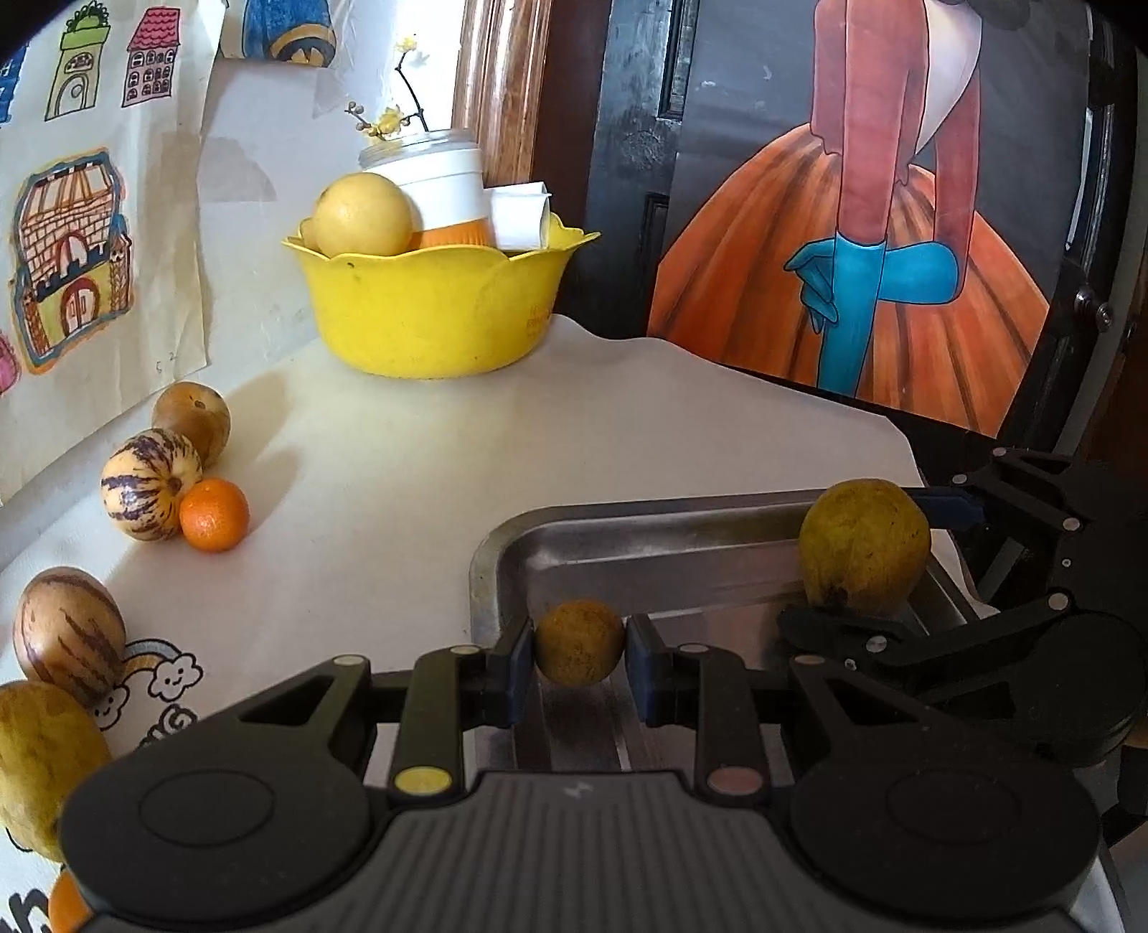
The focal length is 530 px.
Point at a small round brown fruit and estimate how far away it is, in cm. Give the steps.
Pixel: (580, 644)
Edge pixels: (579, 600), (579, 687)
Size in the image = 687 - 600 = 87 px
Physical size: about 2.3 cm
Depth = focal length * physical size / size in the image = 530 * 2.3 / 87 = 14.0 cm
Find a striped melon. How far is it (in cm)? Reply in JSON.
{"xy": [149, 485], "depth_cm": 17.1}
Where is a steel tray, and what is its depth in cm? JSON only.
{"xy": [632, 528], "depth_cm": 22.5}
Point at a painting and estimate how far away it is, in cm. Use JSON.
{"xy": [883, 252], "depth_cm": 55.0}
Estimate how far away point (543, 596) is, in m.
0.202
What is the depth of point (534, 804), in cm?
5.5
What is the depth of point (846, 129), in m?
0.470
